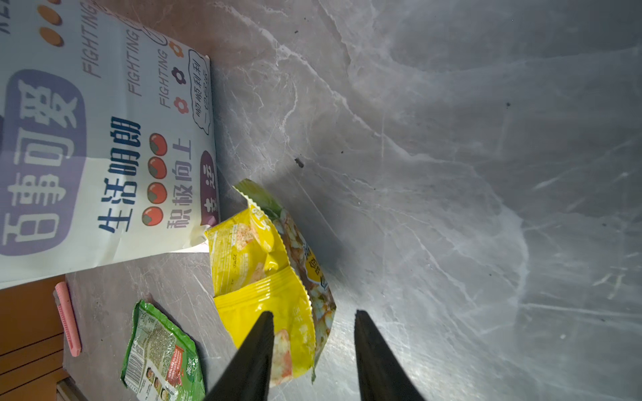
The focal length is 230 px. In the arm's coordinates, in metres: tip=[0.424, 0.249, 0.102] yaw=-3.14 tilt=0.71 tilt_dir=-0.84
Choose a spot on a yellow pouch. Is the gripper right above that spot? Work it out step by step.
Yellow pouch: pixel (306, 305)
Spot straight below the gripper: (367, 270)
Offset right in the image ≈ -0.018 m
Offset up in the image ≈ -0.006 m
Image right, in the arm's axes = (cos(yaw), sin(yaw)) = (cos(-3.14), sin(-3.14)) = (-1.000, -0.002)
Image up, in the arm's axes = (-sin(yaw), cos(yaw)) = (0.002, -1.000)
Move = offset right × image right + offset up × image up = -0.018 × (-1.000, -0.002) + (-0.006) × (0.002, -1.000) = (0.018, 0.006) m
Target = tip + move = (0.424, 0.249) + (0.018, 0.006) = (0.442, 0.255) m
Length of the move = √(0.018² + 0.006²) = 0.019 m
Lined up (within 0.02 m)? 0.019 < 0.02, so yes
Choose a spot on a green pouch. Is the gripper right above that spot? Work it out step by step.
Green pouch: pixel (161, 372)
Spot straight below the gripper: (367, 270)
Offset right in the image ≈ -0.256 m
Offset up in the image ≈ -0.148 m
Image right, in the arm's axes = (cos(yaw), sin(yaw)) = (cos(-3.14), sin(-3.14)) = (-1.000, -0.002)
Image up, in the arm's axes = (-sin(yaw), cos(yaw)) = (0.002, -1.000)
Move = offset right × image right + offset up × image up = -0.256 × (-1.000, -0.002) + (-0.148) × (0.002, -1.000) = (0.256, 0.149) m
Target = tip + move = (0.424, 0.249) + (0.256, 0.149) = (0.680, 0.398) m
Length of the move = √(0.256² + 0.149²) = 0.296 m
Lined up (within 0.02 m)? 0.296 ≥ 0.02, so no
